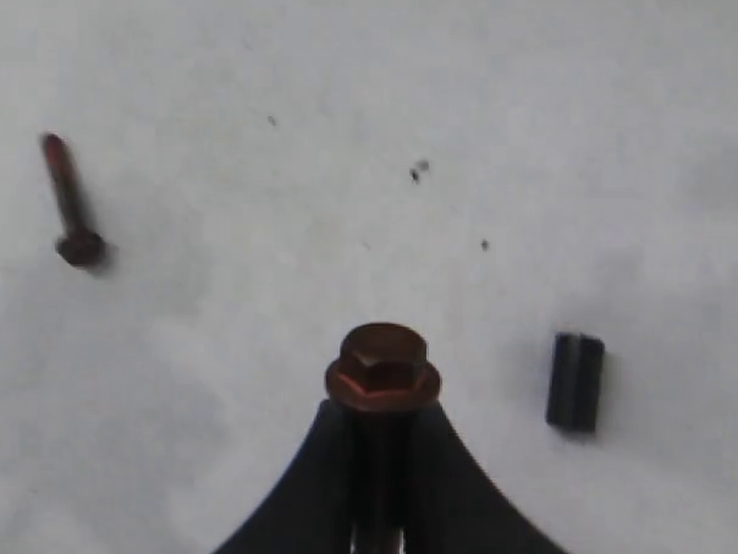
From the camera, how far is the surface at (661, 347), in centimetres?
23.1 centimetres
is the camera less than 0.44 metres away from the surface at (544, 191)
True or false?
true
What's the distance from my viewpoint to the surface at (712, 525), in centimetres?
21.7 centimetres
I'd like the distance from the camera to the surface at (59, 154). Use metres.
0.296 metres
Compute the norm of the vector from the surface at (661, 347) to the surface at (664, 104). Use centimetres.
10.0 centimetres
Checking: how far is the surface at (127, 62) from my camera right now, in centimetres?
29.7 centimetres
